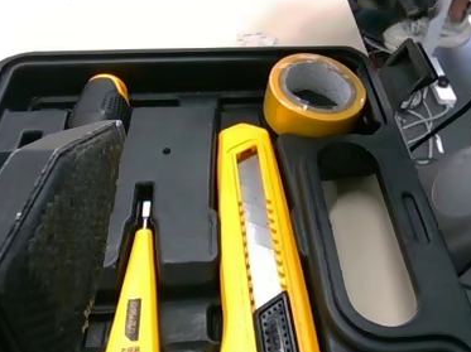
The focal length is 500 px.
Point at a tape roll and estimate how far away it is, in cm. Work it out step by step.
Pixel: (315, 96)
Endpoints: (268, 90), (363, 100)
Size in pixels = sqrt((363 - 268)^2 + (100 - 90)^2) = 96 px
True size ≈ 4.5 cm
Depth = focal length * true size / size in pixels = 500 * 4.5 / 96 = 23.4 cm
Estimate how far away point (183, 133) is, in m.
0.233
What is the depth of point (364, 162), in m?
0.225
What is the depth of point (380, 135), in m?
0.226
